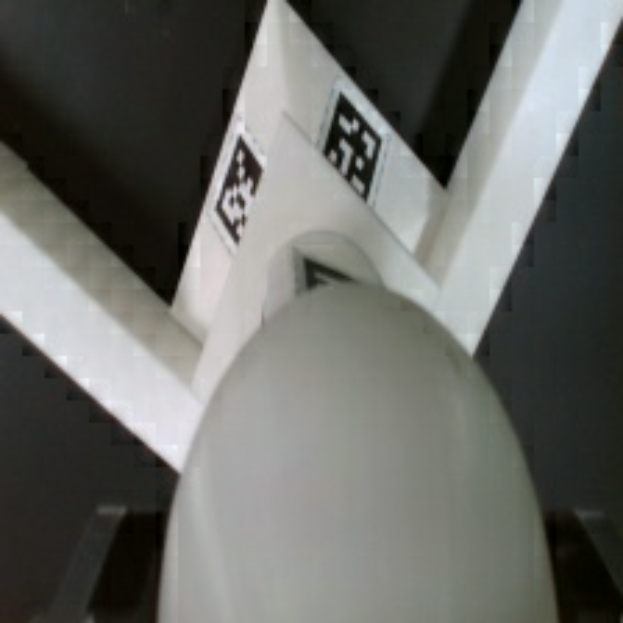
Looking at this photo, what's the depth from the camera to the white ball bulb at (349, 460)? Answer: 2.5 inches.
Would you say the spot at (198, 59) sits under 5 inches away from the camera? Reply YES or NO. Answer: NO.
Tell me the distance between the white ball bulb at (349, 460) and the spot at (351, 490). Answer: 0.1 inches.
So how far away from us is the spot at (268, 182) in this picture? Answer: 4.9 inches.
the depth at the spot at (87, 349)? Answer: 6.6 inches.
